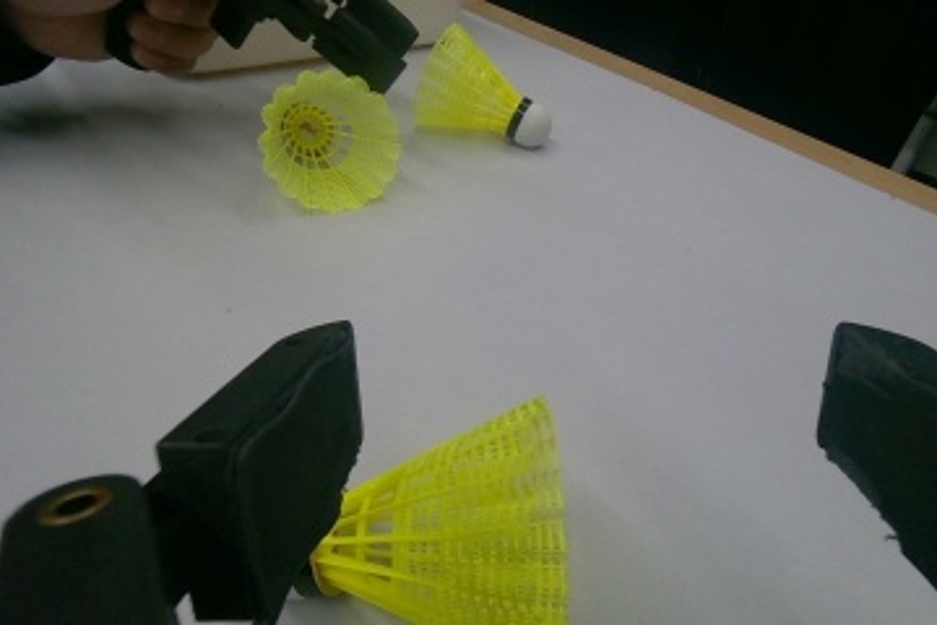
Looking at the picture, what's the actual width of the shuttlecock @ <329, 141>?
approx. 63 mm
